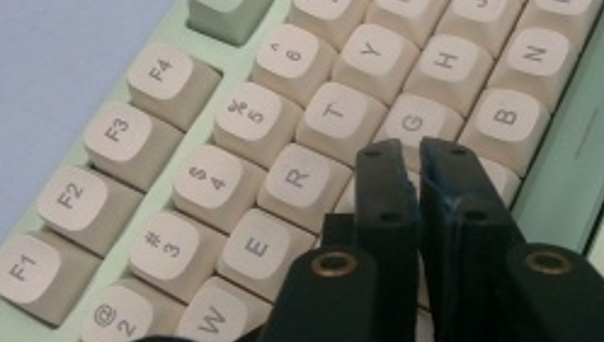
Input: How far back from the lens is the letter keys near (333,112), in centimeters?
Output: 13.0 centimeters, roughly.
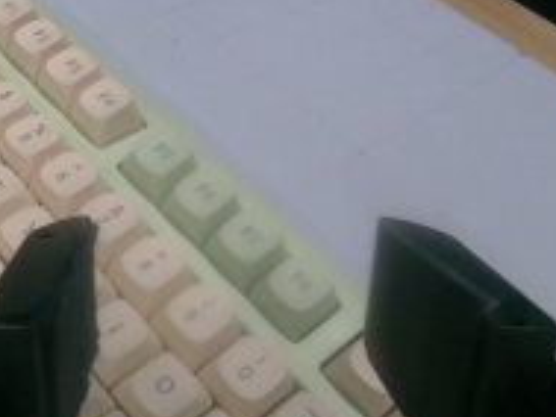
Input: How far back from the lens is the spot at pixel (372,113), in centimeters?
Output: 30.1 centimeters, roughly.
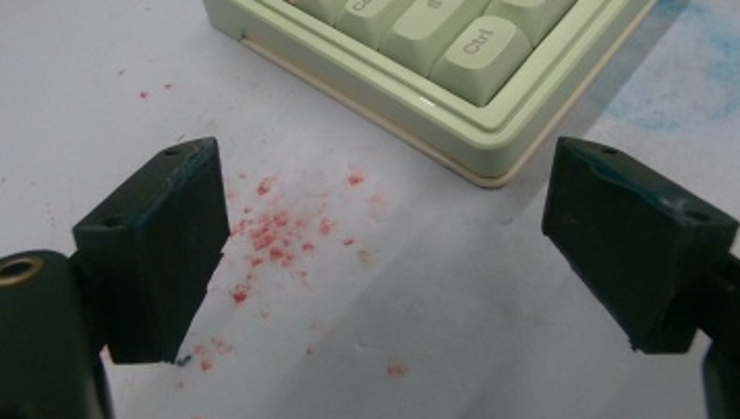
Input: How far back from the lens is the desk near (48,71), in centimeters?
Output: 21.6 centimeters, roughly.
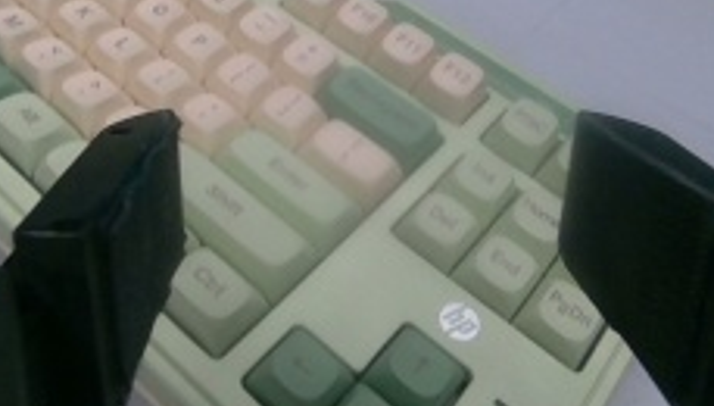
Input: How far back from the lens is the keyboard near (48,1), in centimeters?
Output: 20.5 centimeters, roughly.
